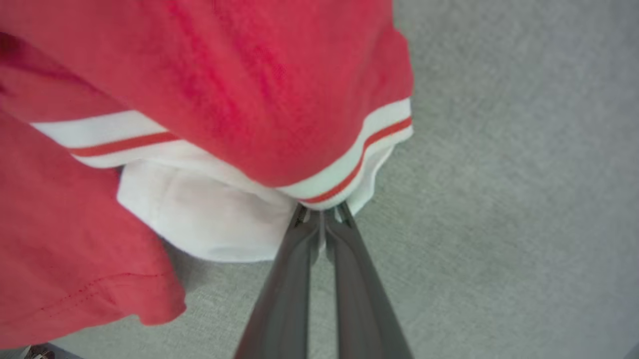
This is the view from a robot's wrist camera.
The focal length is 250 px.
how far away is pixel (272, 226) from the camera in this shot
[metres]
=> About 0.092 metres.
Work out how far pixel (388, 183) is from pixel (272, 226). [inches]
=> About 2.0 inches.
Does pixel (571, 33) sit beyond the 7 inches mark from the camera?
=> No.
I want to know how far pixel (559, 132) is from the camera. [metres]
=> About 0.105 metres.
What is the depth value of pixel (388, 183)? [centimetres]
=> About 10.2 centimetres.
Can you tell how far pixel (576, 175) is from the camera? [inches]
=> About 4.4 inches.
